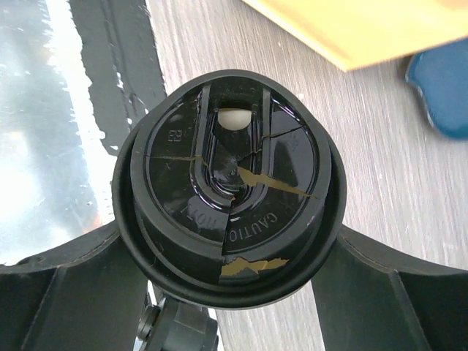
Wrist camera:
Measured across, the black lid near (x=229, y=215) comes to 7.7 cm.
